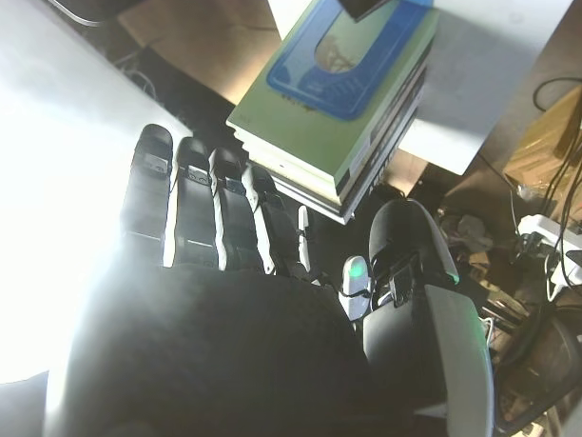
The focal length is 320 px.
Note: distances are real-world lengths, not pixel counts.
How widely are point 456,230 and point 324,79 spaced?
2.307 meters

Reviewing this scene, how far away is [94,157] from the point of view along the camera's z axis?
919mm

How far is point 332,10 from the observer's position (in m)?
0.480

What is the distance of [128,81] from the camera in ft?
2.799

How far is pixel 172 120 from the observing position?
99.6 cm

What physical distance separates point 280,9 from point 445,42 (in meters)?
0.307

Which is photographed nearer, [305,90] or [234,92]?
[305,90]

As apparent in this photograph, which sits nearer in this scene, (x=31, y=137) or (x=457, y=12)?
(x=457, y=12)

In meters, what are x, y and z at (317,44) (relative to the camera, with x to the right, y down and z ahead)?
(0.037, -0.246, 0.466)

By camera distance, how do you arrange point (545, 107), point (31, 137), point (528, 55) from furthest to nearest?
point (545, 107) > point (31, 137) > point (528, 55)

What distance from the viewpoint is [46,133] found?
2.623 ft

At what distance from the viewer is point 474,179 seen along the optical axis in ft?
6.254

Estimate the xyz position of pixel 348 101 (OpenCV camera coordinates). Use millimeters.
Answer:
(76, -153, 428)

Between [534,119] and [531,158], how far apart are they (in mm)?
267

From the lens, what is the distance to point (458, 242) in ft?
8.185

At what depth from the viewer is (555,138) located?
934 mm

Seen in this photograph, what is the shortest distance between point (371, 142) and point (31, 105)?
0.782 meters

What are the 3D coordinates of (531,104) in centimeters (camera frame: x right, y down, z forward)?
(86.9, -41.4, 113.8)

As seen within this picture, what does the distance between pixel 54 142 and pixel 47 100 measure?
0.112 meters

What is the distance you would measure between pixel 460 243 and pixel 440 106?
2.224 metres

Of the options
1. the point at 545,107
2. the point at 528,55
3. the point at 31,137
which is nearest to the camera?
the point at 528,55

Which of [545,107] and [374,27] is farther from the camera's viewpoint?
[545,107]

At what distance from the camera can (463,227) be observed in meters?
2.360
